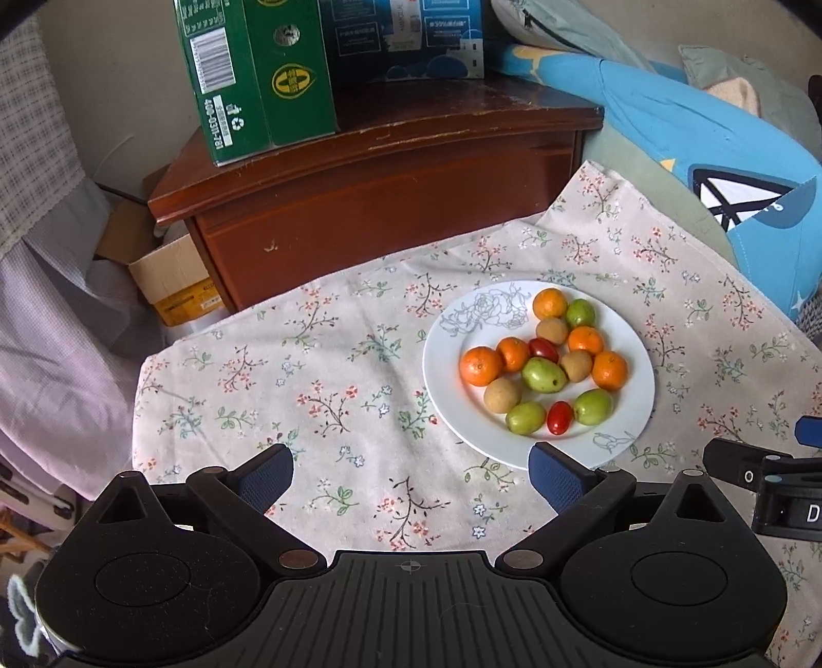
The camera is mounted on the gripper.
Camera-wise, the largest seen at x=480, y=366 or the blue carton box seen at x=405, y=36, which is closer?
The largest.

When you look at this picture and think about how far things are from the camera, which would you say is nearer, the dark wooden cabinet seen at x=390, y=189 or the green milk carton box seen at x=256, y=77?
The green milk carton box is closer.

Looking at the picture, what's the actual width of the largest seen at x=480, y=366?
Best guess: 0.04 metres.

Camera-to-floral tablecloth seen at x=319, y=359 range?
Approximately 0.35 metres.

